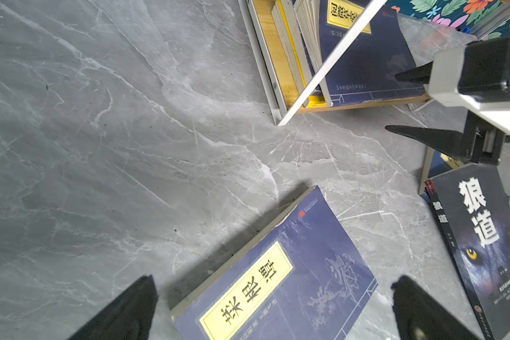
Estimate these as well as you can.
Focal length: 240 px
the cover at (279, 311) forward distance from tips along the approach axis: 8.3 centimetres
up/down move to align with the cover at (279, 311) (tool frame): 14.4 centimetres down
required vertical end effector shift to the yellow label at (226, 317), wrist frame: 12.4 centimetres down
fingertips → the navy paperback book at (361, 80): 26.5 centimetres
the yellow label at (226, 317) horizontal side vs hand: left
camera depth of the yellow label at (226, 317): 20.8 centimetres
